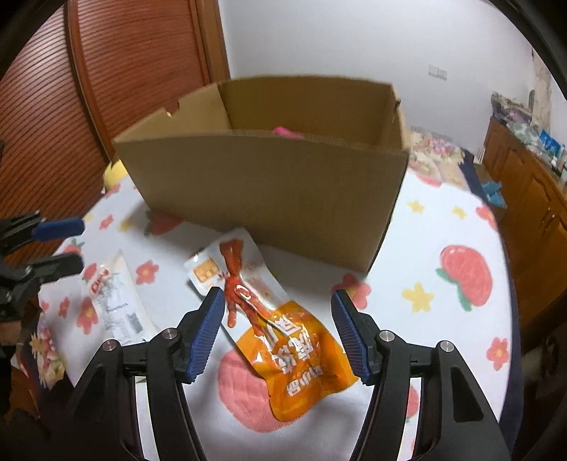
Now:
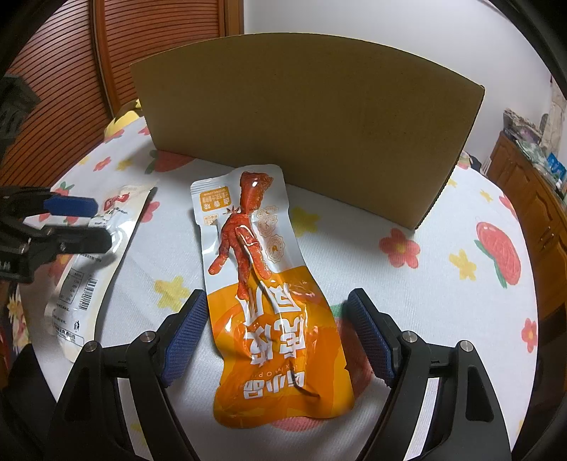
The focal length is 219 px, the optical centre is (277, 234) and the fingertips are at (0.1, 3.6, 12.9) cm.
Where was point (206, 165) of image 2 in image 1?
[192, 227]
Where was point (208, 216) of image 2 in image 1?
[206, 285]
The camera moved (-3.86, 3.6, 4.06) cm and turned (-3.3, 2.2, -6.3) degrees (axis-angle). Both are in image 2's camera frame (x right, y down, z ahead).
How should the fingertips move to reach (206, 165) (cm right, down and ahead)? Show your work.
Match in image 1: (192, 227)
Lens distortion: too large to triangulate
Depth ≈ 20.6 cm
Right of the camera ≈ -7.3 cm
Down from the camera ≈ -7.1 cm
Offset = (right, down, depth) - fingertips = (-7.3, -7.1, 20.6) - (0.1, 3.6, 12.9) = (-7.4, -10.7, 7.7) cm
Between the fingers? no
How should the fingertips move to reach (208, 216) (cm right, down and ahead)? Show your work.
Match in image 1: (206, 285)
Lens distortion: too large to triangulate
Depth ≈ 14.5 cm
Right of the camera ≈ -4.8 cm
Down from the camera ≈ -1.3 cm
Offset = (right, down, depth) - fingertips = (-4.8, -1.3, 14.5) - (0.1, 3.6, 12.9) = (-4.9, -4.9, 1.6) cm
Between the fingers? no
